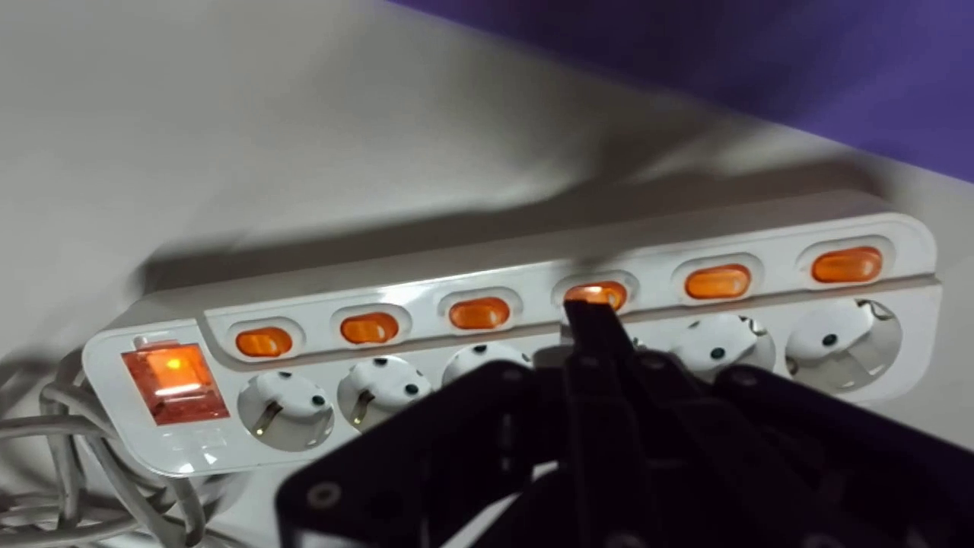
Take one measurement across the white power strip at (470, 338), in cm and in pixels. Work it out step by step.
Real size ≈ 31.1 cm
Edge pixels: (89, 379), (939, 288)
Apparent size = √((939 − 89)² + (379 − 288)²) = 855 px
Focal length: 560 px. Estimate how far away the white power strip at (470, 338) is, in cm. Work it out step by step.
Distance = focal length × real size ÷ apparent size = 560 × 31.1 ÷ 855 = 20.4 cm
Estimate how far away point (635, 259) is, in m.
0.193
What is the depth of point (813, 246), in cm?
18.6
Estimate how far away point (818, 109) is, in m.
0.201
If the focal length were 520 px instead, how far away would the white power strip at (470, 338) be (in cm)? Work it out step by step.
Distance = focal length × real size ÷ apparent size = 520 × 31.1 ÷ 855 = 18.9 cm
